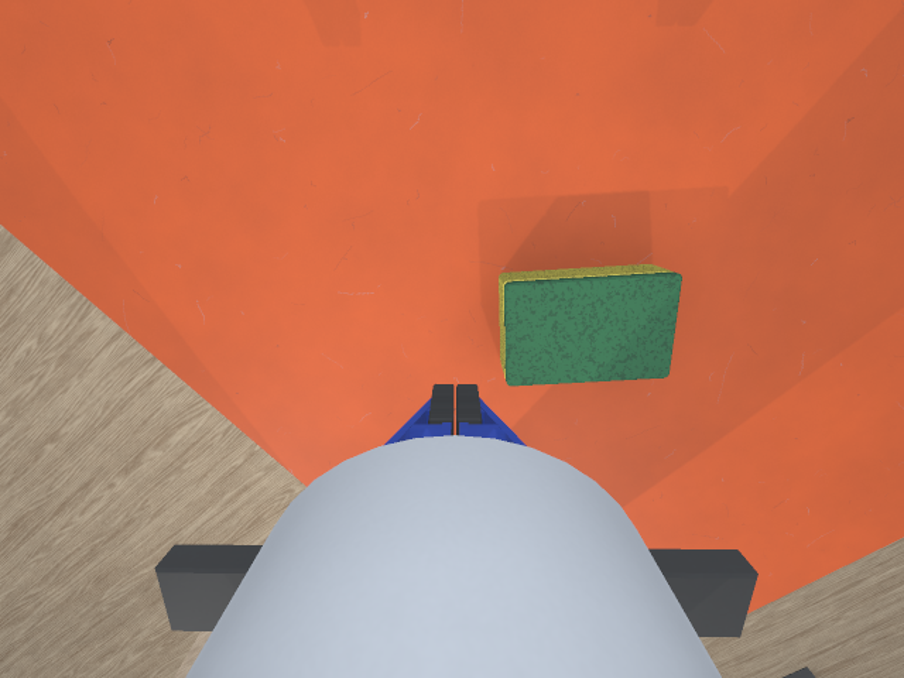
> Give the lateral move that would center the gripper on the sponge. In cm, please. A rough figure will do. Return JSON. Positive means right.
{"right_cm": 7}
> how much do i slide the jaws over and up or down so they're lined up on the spot at (365, 153)
In cm, please. A rough figure will do. Return JSON. Positive means right and down.
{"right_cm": -5, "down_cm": -9}
> Is the target, the spot at (773, 343), left or right of where the fingers are? Return JSON.
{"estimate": "right"}
> What planar nudge makes the fingers point straight at the spot at (536, 81) in cm? A rough figure will do. Return JSON. Positive means right and down.
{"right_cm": 4, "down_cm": -13}
> How far forward must the end effector still travel before its fingertips come level with the sponge in cm? A rough figure will do. Return JSON.
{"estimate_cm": 7}
> I'd like the distance from the camera to the spot at (773, 343). In cm, please. A rough figure will do. Return JSON.
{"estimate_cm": 25}
